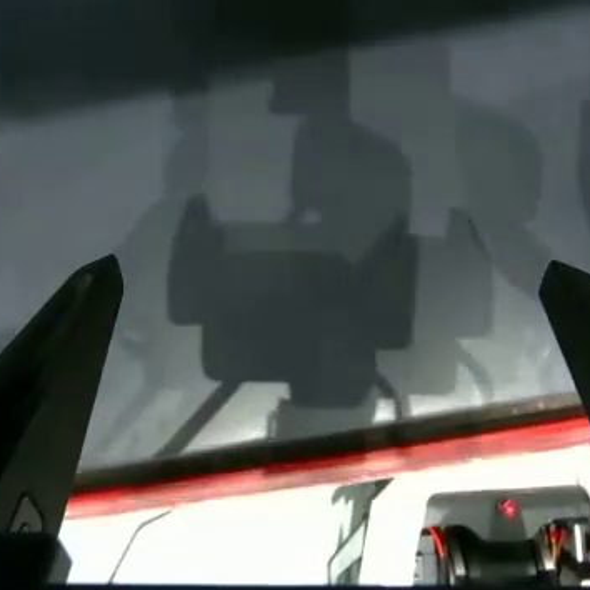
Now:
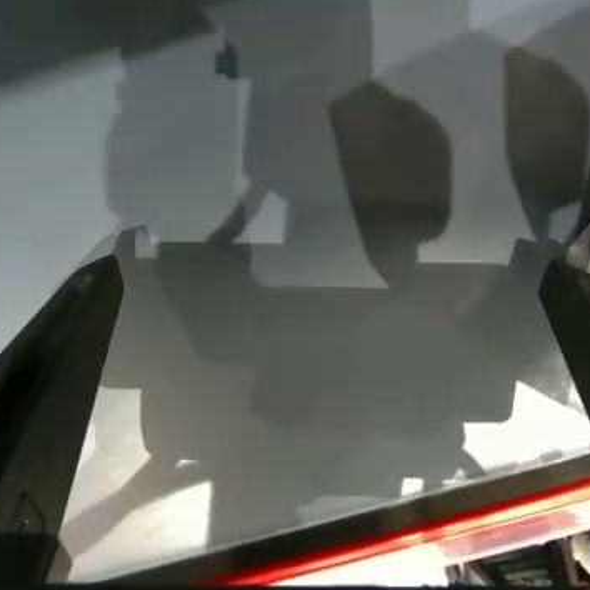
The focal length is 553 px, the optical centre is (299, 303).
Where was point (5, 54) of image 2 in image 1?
[308, 50]
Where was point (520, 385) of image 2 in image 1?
out of view
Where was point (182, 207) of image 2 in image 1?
[422, 175]
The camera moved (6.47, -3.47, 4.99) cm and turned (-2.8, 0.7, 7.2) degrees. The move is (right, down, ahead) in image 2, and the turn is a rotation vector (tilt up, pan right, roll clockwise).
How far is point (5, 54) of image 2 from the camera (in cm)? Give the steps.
Match in image 1: (308, 50)
Lens distortion: small
Without the rotation = (308, 50) rotated by (2.8, -0.7, -7.2) degrees = (267, 18)
Shift in x = 267 - 5 = 262 px
Pixels from centre = 267 - 299 = -32 px
Depth = (focal length * move right - pixels from centre * move ahead) / shift = (553 * 6.47 - (-32) * 4.99) / 262 = (3577.91 - (-159.68)) / 262 = 3737.59 / 262 = 14.3 cm
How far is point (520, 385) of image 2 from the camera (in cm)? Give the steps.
Match in image 1: out of view, so can't triangulate
Depth ≈ 15.3 cm
